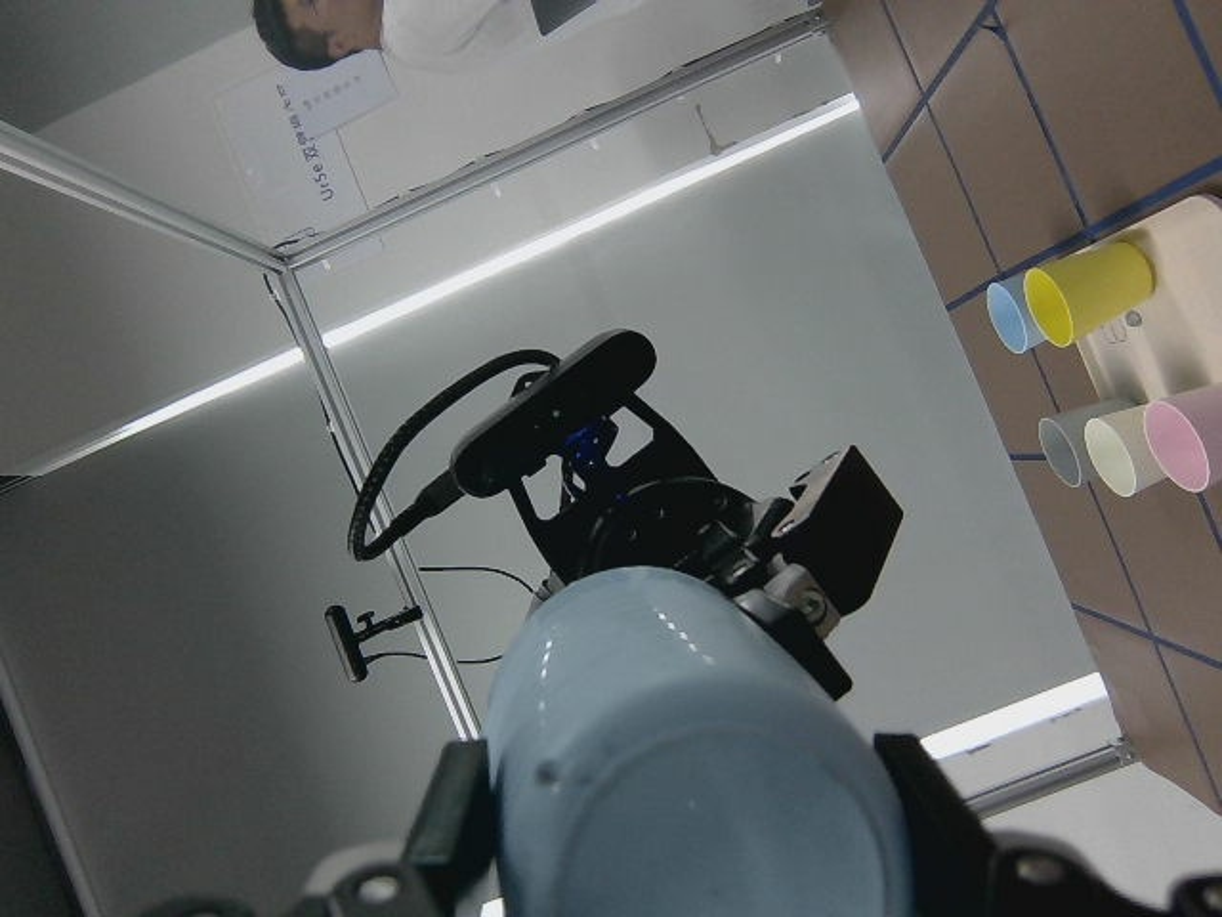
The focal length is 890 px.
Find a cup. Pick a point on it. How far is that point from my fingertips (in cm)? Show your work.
Where the fingertips would meet: pixel (680, 778), depth ≈ 16.0 cm
Cup: pixel (1079, 291), depth ≈ 76.9 cm
Ahead = object depth − fingertip depth = 76.9 − 16.0 = 60.9 cm
Right of the fingertips ≈ 39.1 cm
Down from the fingertips ≈ -20.3 cm
Straight-line distance = √(ahead² + right² + down²) = √(60.9² + 39.1² + (-20.3)²) = 75.2 cm
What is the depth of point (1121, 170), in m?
0.757
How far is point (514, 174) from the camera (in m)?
1.439
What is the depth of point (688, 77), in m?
1.374
